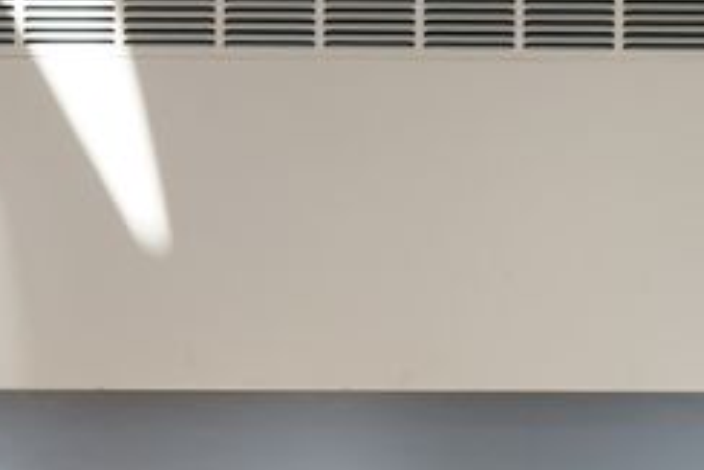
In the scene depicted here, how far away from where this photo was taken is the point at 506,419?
2736 millimetres

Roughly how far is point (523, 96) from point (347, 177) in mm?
181

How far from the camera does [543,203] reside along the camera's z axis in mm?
2569

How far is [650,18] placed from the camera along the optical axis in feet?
8.47

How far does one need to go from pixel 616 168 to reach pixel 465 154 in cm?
14

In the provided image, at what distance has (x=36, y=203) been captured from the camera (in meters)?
2.56

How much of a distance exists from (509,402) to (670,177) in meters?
0.31

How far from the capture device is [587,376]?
8.48ft

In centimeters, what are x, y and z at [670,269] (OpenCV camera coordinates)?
(30, 3, 258)

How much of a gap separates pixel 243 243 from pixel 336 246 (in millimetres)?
87

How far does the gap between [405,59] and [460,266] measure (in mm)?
201

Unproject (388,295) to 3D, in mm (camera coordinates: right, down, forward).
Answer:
(34, 57, 2574)

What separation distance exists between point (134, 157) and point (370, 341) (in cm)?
28

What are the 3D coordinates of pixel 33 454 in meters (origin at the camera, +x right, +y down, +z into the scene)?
(-0.32, 0.22, 2.73)

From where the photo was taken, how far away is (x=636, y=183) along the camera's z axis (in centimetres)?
257

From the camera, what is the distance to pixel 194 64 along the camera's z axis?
2.56 m

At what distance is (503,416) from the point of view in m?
2.74

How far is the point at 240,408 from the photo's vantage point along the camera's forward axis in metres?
2.73
